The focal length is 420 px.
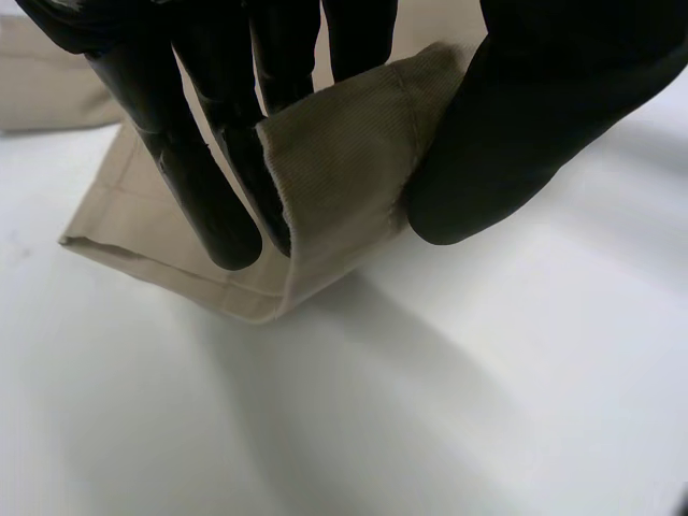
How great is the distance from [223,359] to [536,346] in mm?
166

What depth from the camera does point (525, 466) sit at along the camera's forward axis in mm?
196

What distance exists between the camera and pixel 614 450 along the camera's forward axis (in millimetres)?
196

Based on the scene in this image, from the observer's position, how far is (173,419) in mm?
216

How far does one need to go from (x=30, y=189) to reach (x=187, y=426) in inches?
7.94

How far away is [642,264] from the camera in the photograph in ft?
0.758

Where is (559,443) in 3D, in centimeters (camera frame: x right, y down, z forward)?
(10.2, 8.7, 19.9)

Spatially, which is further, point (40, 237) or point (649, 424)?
point (40, 237)

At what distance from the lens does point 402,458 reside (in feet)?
0.661

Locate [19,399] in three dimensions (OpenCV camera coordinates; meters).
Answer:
(-0.174, 0.074, 0.224)

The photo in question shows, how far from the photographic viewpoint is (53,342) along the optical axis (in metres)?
0.237

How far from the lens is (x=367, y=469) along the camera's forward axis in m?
0.201

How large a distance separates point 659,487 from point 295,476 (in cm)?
16.7

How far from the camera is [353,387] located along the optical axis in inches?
8.50

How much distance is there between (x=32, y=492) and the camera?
206 millimetres

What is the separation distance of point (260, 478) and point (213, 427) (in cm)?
3.5

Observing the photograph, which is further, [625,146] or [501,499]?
[625,146]

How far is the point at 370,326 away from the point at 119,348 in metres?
0.140

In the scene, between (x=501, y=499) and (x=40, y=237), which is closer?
(x=501, y=499)

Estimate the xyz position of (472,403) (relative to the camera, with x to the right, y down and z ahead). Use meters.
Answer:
(0.063, 0.071, 0.209)

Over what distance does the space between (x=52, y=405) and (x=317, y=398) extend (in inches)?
5.59
